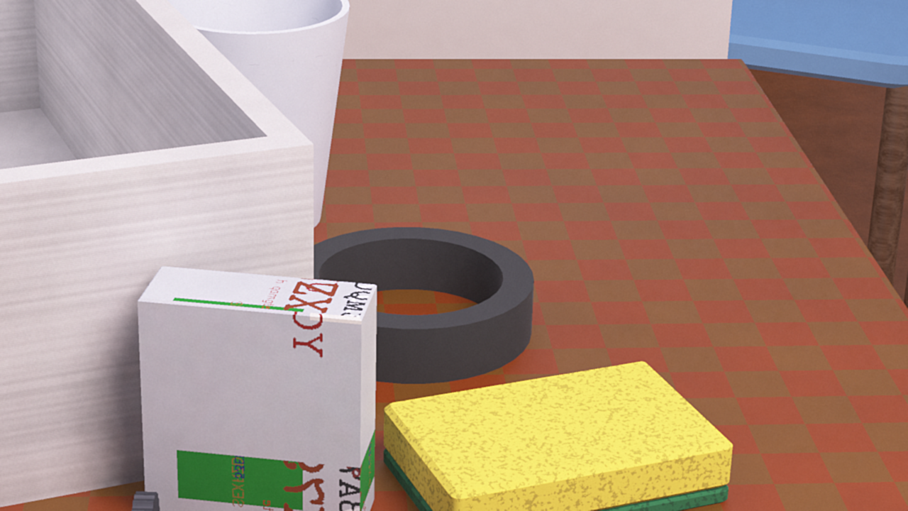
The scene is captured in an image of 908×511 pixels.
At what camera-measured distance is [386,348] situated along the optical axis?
2.601ft

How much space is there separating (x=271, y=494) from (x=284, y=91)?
0.820 ft

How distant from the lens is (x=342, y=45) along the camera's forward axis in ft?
2.980

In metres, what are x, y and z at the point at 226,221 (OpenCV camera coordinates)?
(-0.078, -0.012, 0.698)

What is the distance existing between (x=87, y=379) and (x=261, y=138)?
103 mm

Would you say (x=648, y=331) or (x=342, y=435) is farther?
(x=648, y=331)

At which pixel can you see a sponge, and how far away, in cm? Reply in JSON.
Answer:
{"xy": [559, 446], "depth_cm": 70.6}

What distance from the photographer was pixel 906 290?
2293 mm

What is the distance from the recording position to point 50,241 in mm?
675

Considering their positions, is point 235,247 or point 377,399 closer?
point 235,247

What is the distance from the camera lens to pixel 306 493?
686 mm

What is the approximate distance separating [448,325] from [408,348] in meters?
0.018

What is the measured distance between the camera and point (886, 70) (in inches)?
70.89

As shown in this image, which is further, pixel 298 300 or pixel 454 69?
pixel 454 69

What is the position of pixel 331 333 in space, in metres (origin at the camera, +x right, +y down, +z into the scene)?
(-0.040, 0.025, 0.661)

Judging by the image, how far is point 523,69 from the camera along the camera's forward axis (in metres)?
1.155

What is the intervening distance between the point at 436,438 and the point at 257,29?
30.7cm

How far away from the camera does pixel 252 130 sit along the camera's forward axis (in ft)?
2.367
